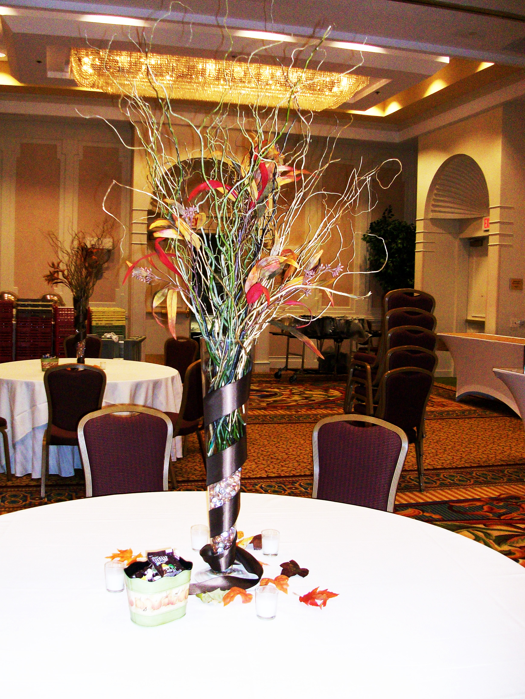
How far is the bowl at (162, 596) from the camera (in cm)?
156.9
